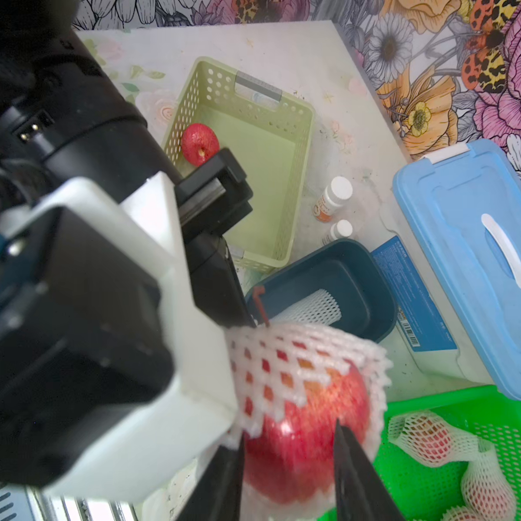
Could you work out the full three-part move from my fingertips to the apple @ (x=308, y=414)?
Should be 6 mm to the right, 3 mm up and 7 mm forward.

Determine whether the dark blue bin @ (x=380, y=279) is within 800 mm of the end-effector fingertips. Write 1 for yes and 0 for no.
1

